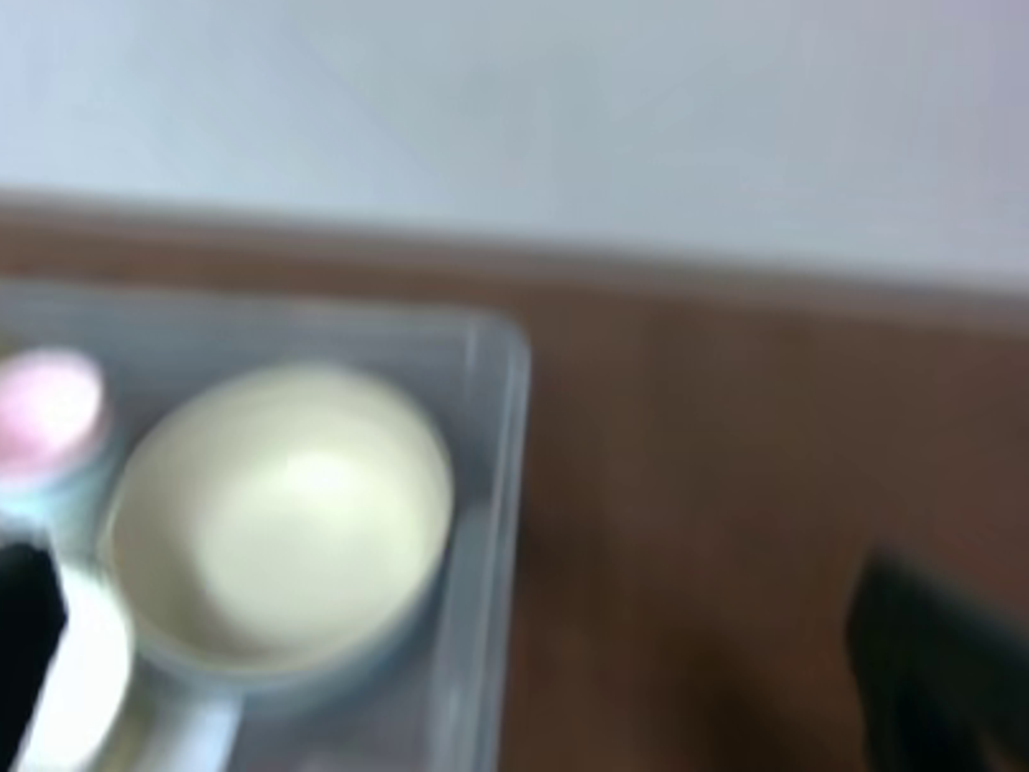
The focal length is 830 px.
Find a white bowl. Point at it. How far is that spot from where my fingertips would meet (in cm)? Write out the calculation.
Where the fingertips would meet: at (440, 614), depth ~ 9.5 cm
White bowl: at (278, 526), depth ~ 46.7 cm
Ahead = object depth - fingertip depth = 46.7 - 9.5 = 37.2 cm
Right of the fingertips ~ -9.3 cm
Down from the fingertips ~ 8.7 cm
Distance = sqrt(ahead**2 + right**2 + down**2) = sqrt(37.2**2 + (-9.3)**2 + 8.7**2) = 39.3 cm
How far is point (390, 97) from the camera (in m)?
0.609
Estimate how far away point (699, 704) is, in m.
0.425
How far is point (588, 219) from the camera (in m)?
0.644
